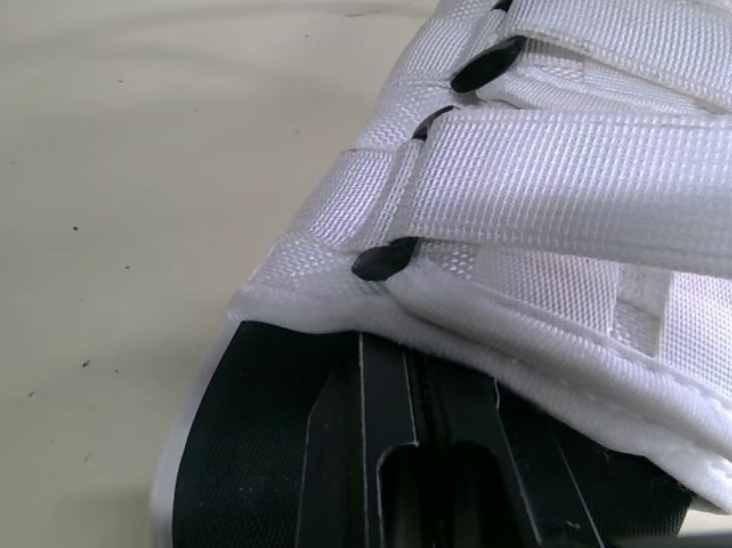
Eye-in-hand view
What depth does the camera see point x=652, y=443 at?
1. 0.073 metres
2. 0.138 metres
1
Please verify whether the lens is less than 0.06 metres from point x=507, y=52.
1. No
2. Yes
1
At what distance from the camera does point x=530, y=184 appear?
1. 0.152 metres
2. 0.101 metres
3. 0.067 metres
4. 0.044 metres
3
I want to know how far point x=716, y=184 is from the camera.
1. 0.062 metres
2. 0.014 metres
3. 0.030 metres
1
Work out which of point x=181, y=326 and point x=683, y=342 is closer to the camera.
1. point x=181, y=326
2. point x=683, y=342
2
Range to point x=304, y=232?
1. 0.051 metres
2. 0.133 metres
3. 0.032 metres
4. 0.083 metres
4
